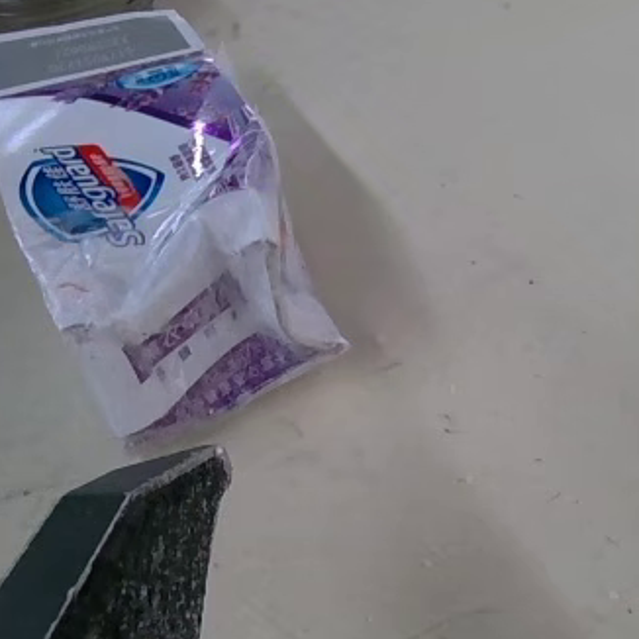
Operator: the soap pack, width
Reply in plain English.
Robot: I'd estimate 5.6 centimetres.
